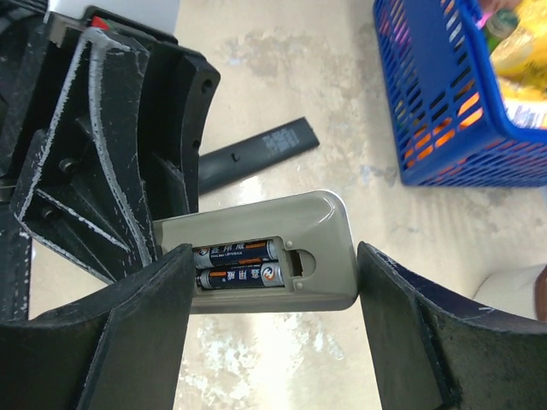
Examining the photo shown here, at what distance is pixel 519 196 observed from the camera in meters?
0.503

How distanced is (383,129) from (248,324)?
1.092 ft

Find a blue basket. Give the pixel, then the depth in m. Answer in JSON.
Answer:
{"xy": [461, 175], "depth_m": 0.423}

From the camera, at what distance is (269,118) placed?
469 millimetres

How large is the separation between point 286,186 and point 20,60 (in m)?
0.324

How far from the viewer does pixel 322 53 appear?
20.41 inches

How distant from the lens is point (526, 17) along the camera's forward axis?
1.368ft

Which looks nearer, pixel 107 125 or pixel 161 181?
pixel 107 125

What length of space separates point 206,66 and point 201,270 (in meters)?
0.099

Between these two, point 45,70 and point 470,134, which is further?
point 470,134

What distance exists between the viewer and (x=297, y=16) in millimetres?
531

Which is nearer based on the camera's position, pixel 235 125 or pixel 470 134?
pixel 470 134

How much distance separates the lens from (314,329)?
1.303ft

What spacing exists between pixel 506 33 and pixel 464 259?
10.82 inches

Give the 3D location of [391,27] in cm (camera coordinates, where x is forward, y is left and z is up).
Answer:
(49.0, -16.3, 26.9)

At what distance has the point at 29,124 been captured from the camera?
0.137 metres

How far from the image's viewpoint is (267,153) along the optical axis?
436 mm

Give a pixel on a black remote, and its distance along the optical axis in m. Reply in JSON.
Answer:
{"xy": [257, 153], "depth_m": 0.433}

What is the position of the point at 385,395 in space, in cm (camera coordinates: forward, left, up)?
(10.9, -3.5, -6.1)
